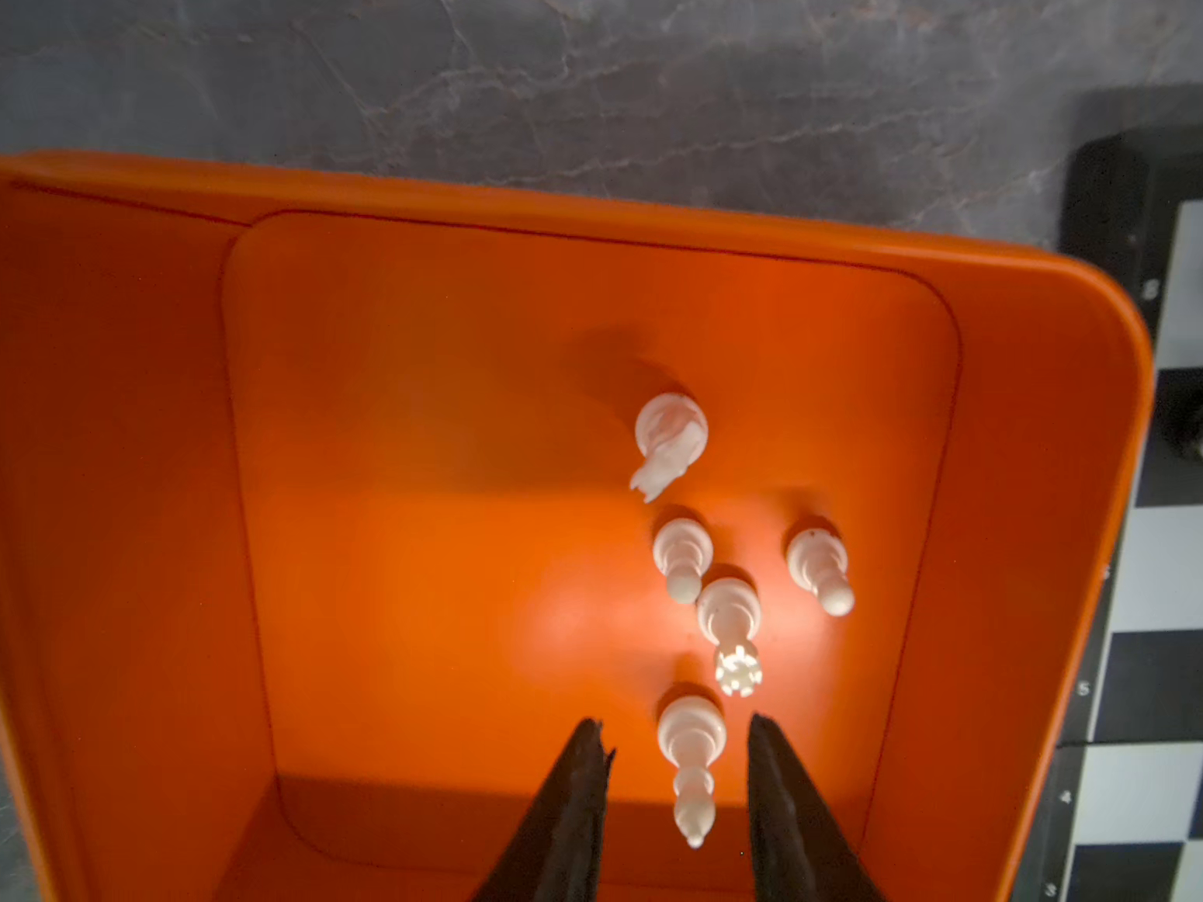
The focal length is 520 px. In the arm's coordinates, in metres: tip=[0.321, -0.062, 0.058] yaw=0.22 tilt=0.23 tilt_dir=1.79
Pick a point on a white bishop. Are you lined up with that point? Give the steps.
White bishop: at (688, 745)
Going straight down, the gripper lands at: (673, 594)
Offset right in the picture ≈ 0.004 m
Offset up in the picture ≈ -0.036 m
Picture right, in the arm's axes = (cos(yaw), sin(yaw)) = (cos(0.22), sin(0.22)) = (0.976, 0.218)
Picture up, in the arm's axes = (-sin(yaw), cos(yaw)) = (-0.218, 0.976)
Move = offset right × picture right + offset up × picture up = 0.004 × (0.976, 0.218) + (-0.036) × (-0.218, 0.976) = (0.012, -0.034) m
New position = tip + move = (0.321, -0.062) + (0.012, -0.034) = (0.333, -0.096) m
Distance to move = √(0.012² + (-0.034)²) = 0.036 m
Lined up (within 0.02 m)? 0.036 ≥ 0.02, so no
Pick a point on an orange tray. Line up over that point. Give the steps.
Orange tray: at (1051, 470)
Going straight down, the gripper lands at: (673, 594)
Offset right in the picture ≈ 0.069 m
Offset up in the picture ≈ 0.046 m
Picture right, in the arm's axes = (cos(yaw), sin(yaw)) = (cos(0.22), sin(0.22)) = (0.976, 0.218)
Picture up, in the arm's axes = (-sin(yaw), cos(yaw)) = (-0.218, 0.976)
Move = offset right × picture right + offset up × picture up = 0.069 × (0.976, 0.218) + 0.046 × (-0.218, 0.976) = (0.057, 0.060) m
New position = tip + move = (0.321, -0.062) + (0.057, 0.060) = (0.378, -0.002) m
Distance to move = √(0.057² + 0.060²) = 0.083 m
Already lined up (within 0.02 m)? 0.083 ≥ 0.02, so no
